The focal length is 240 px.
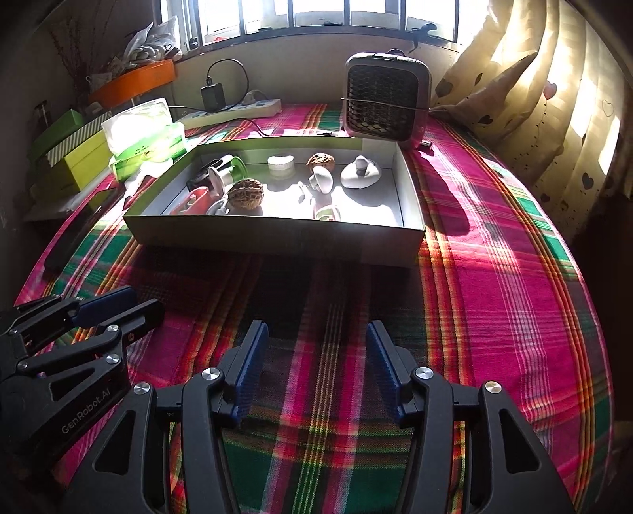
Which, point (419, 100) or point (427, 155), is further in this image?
point (427, 155)

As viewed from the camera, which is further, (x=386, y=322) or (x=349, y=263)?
(x=349, y=263)

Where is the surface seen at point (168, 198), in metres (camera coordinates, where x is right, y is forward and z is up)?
(-0.157, 0.222, 0.073)

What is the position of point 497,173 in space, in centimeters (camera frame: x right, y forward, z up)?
(27.5, 27.0, 13.9)

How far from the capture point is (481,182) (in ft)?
0.802

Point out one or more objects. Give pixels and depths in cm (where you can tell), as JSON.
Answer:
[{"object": "shallow cardboard box", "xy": [277, 237], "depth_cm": 15.6}, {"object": "green tissue pack", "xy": [150, 140], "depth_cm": 30.4}, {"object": "white jar", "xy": [281, 164], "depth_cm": 22.8}, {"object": "curtain", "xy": [554, 99]}, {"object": "small heater", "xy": [386, 99], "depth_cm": 24.2}]

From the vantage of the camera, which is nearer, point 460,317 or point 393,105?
point 460,317

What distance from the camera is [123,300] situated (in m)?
0.136

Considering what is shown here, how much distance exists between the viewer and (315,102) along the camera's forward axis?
1.647ft

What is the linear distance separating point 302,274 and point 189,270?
0.088 metres

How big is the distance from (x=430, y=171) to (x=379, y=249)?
17.2 cm

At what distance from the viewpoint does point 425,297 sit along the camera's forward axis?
0.147m

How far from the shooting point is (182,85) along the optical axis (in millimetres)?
506

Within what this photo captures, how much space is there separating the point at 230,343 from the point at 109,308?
9.5cm

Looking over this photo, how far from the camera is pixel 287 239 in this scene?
0.156m

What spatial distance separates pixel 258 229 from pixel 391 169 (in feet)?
0.579

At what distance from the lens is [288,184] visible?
23.2 centimetres

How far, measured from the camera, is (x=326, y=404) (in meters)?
0.109
